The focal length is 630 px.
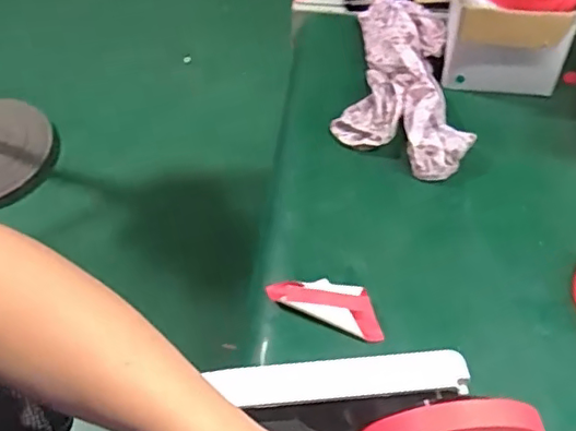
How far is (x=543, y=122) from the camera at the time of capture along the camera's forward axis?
75.7cm

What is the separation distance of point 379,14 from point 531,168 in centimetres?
27.8

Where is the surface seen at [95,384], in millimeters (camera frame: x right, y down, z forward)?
(-85, 75, 281)

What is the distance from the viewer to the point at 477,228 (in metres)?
0.656

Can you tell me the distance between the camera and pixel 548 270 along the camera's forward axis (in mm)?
629

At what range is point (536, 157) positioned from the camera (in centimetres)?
72.2

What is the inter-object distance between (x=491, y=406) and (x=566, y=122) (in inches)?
19.51

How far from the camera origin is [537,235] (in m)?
0.654

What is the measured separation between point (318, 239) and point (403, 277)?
92 mm

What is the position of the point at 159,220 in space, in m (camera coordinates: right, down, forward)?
(-0.307, 0.013, 1.501)

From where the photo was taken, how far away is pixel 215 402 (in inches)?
11.73

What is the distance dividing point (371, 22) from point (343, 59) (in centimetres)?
6.1

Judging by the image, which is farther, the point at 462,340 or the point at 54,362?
the point at 462,340

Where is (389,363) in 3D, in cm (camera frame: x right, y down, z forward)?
(6.7, 9.7, 42.2)

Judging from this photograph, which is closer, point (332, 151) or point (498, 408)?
point (498, 408)

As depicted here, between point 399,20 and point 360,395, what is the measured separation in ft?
1.731

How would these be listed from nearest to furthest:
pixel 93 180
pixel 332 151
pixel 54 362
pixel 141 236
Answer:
pixel 54 362 < pixel 332 151 < pixel 141 236 < pixel 93 180

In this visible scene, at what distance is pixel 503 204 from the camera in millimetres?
676

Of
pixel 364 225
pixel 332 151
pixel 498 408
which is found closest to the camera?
pixel 498 408

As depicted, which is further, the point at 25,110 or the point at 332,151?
the point at 25,110

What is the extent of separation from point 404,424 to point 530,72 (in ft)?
1.725

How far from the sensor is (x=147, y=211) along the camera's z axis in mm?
1522

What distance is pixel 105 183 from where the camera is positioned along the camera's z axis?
65.55 inches
